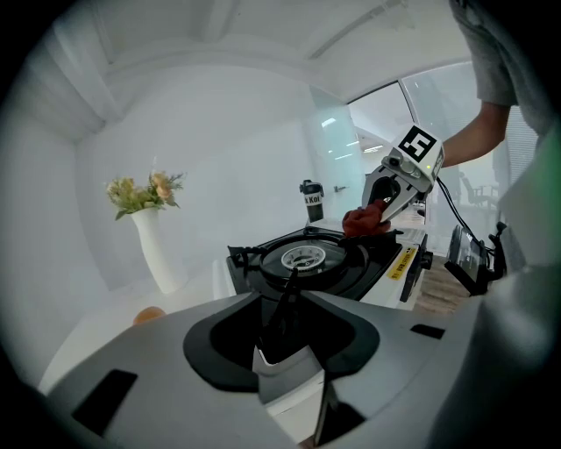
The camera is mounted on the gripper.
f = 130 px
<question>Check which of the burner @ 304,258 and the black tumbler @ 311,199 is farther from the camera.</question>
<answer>The black tumbler.</answer>
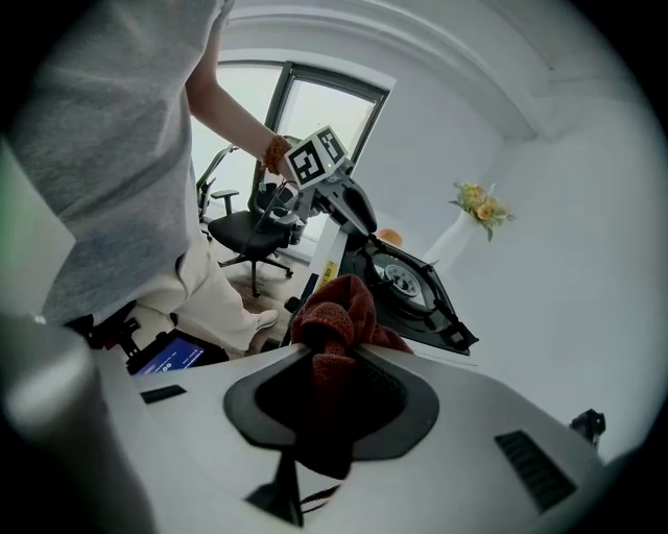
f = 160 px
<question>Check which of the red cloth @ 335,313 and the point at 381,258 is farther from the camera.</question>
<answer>The point at 381,258.</answer>
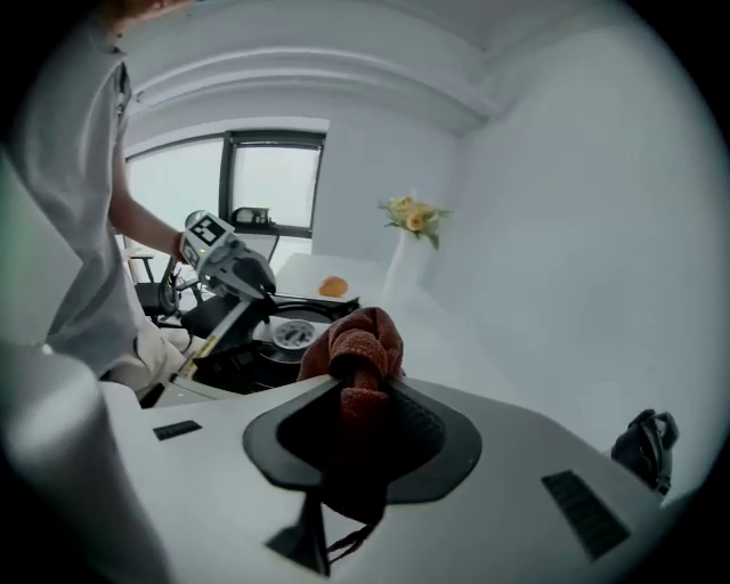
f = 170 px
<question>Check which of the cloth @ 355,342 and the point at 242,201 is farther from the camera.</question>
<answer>The point at 242,201.</answer>
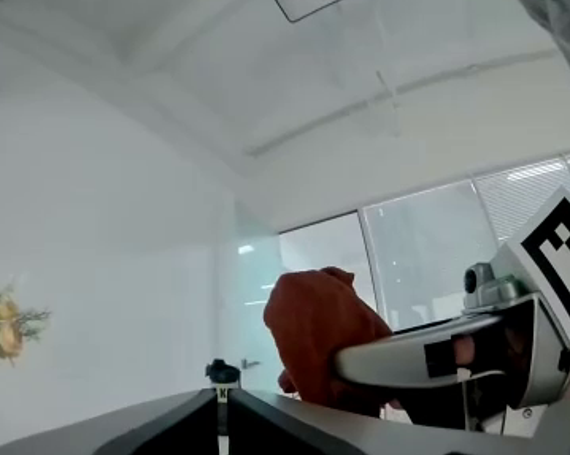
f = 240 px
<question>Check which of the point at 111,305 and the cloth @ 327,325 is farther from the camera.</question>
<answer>The point at 111,305.</answer>
